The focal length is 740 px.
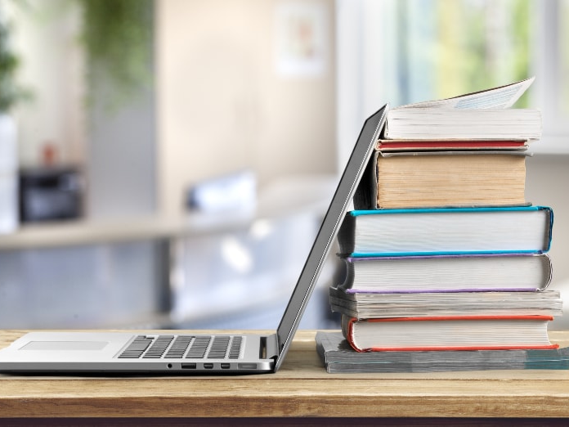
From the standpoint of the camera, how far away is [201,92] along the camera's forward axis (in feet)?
20.3

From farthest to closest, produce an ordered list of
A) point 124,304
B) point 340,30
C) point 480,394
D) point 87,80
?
point 87,80, point 340,30, point 124,304, point 480,394

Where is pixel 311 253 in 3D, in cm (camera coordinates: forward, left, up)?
(72, -3, -4)

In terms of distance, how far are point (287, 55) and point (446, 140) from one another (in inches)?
227

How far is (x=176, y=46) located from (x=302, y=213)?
9.71ft

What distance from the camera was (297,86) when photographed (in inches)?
249

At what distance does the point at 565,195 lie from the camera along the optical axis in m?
3.06

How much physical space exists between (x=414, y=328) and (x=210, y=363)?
20 centimetres

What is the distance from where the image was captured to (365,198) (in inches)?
30.6

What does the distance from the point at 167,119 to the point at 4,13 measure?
1.49m

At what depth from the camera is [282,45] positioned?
20.9ft

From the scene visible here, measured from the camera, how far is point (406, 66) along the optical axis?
466 cm

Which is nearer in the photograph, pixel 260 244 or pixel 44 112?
pixel 260 244

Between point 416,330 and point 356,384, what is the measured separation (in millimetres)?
88

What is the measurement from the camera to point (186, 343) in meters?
0.78

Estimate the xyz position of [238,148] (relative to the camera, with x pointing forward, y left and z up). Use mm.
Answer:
(6295, 394, 554)

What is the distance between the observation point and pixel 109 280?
3050mm

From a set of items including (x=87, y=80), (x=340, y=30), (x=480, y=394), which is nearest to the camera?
(x=480, y=394)

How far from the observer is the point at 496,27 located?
4.16 m

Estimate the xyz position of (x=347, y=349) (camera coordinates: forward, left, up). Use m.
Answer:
(0.74, -0.06, -0.14)

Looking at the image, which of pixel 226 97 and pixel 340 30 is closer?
pixel 340 30

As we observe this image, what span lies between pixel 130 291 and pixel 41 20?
3.81m

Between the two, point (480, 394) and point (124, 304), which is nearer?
point (480, 394)
